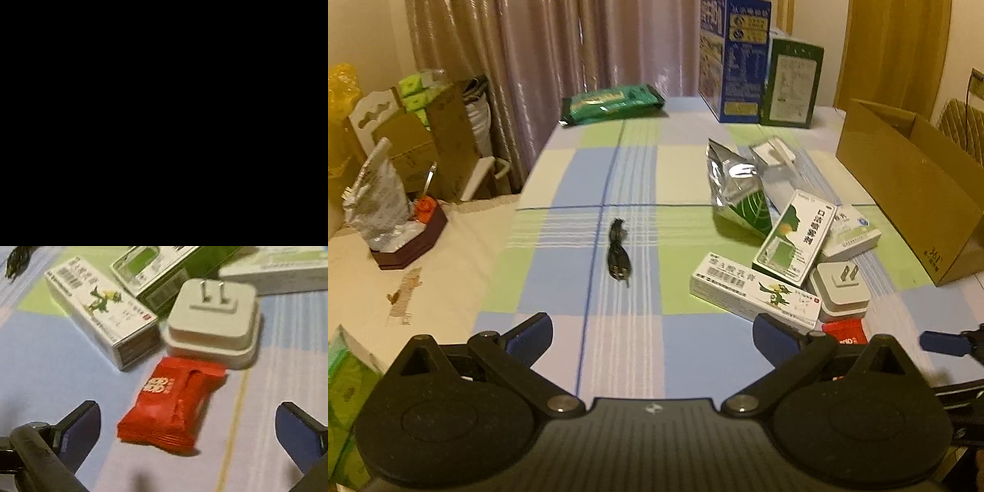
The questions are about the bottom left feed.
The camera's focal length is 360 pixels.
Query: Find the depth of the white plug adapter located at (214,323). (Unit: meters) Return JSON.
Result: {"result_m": 0.238}
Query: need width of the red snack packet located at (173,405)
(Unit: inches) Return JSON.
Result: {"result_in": 1.5}
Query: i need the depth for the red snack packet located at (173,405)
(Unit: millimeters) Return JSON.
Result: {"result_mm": 203}
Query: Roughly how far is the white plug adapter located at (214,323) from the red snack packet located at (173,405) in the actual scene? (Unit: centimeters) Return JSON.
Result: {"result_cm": 6.4}
